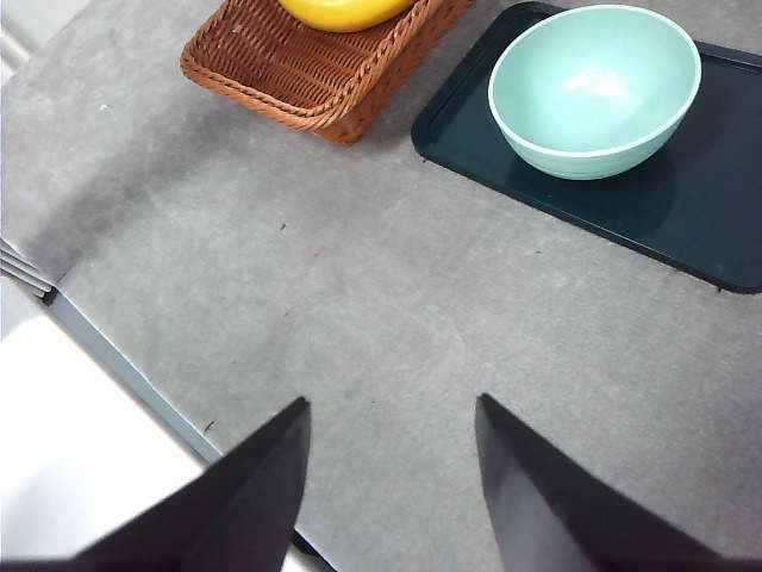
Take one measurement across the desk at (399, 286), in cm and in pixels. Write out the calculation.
Actual size ≈ 49.5 cm
Opposite edges: (62, 286), (712, 286)
Apparent size = 712 - 62 = 650 px
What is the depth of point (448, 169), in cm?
40.2
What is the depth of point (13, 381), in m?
0.439
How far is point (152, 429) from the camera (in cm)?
38.1
